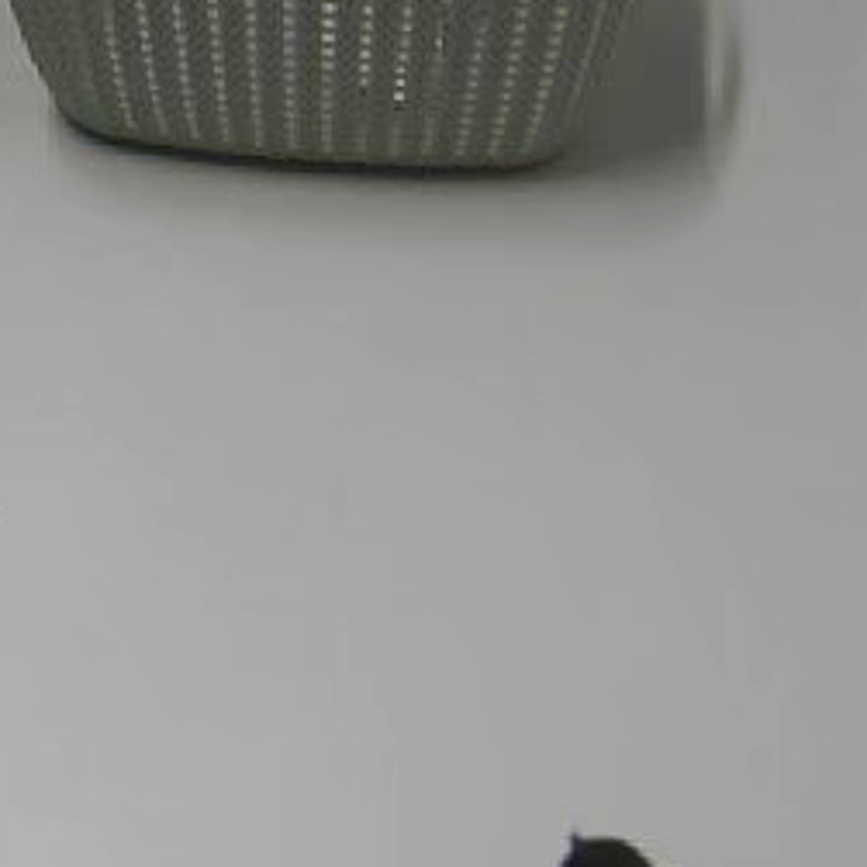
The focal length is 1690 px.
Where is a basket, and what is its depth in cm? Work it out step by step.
Position in the image: (416, 18)
Opposite edges: (18, 17), (626, 17)
Span in the image = 626 − 18 = 608 px
Actual span ≈ 17.9 cm
Depth = focal length × actual span / span in the image = 1690 × 17.9 / 608 = 49.8 cm
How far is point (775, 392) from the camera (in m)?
0.476
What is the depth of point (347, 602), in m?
0.430
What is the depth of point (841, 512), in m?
0.448
